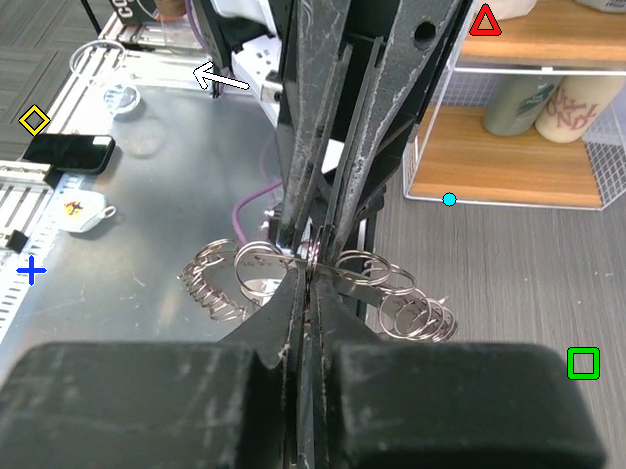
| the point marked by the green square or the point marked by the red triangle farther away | point marked by the green square |
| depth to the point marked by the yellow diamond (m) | 1.676 |
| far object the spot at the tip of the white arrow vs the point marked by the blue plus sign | spot at the tip of the white arrow |
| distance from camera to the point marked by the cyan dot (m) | 0.589 |
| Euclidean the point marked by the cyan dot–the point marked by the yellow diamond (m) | 1.864 |
